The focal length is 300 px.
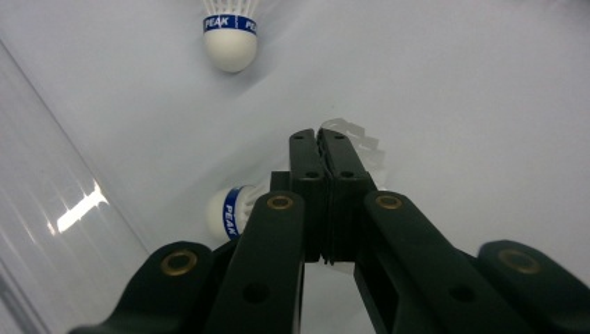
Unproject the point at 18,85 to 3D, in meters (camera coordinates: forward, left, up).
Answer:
(0.156, 0.144, 0.043)

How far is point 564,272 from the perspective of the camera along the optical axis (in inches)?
2.29

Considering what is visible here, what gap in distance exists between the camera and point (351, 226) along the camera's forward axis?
0.285 ft

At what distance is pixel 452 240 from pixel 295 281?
12.4 centimetres

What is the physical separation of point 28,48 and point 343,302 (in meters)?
0.209

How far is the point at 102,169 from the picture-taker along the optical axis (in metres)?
0.151

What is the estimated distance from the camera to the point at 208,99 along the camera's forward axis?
6.21 inches

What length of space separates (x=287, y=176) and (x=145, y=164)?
0.089 m

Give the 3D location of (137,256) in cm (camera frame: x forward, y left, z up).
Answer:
(14.5, 7.6, -4.3)

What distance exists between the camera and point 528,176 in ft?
0.509

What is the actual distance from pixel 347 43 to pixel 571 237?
15.1 cm

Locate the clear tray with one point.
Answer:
(42, 209)

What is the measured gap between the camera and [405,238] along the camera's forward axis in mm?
66

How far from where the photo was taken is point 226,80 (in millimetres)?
160

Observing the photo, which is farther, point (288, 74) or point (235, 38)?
point (288, 74)

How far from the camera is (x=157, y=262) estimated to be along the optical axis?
0.198 ft
